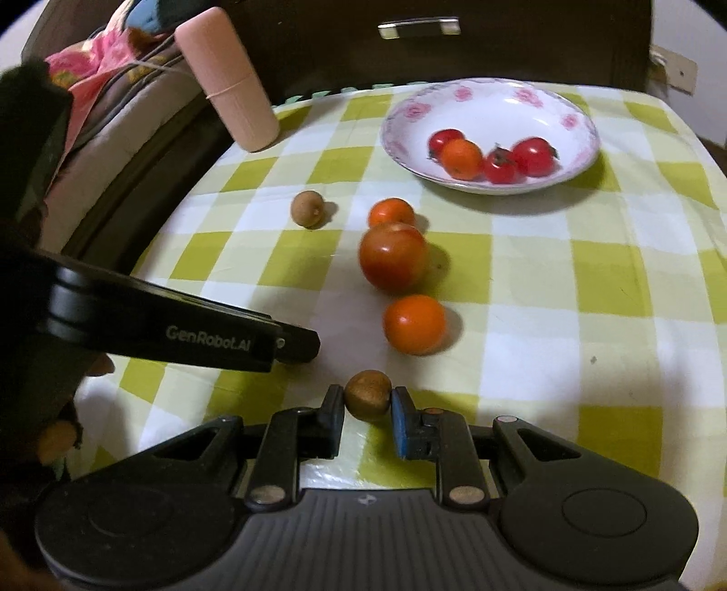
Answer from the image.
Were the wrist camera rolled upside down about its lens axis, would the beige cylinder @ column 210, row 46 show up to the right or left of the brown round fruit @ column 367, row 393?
right

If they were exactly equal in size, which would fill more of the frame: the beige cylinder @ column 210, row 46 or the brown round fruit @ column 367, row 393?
the brown round fruit

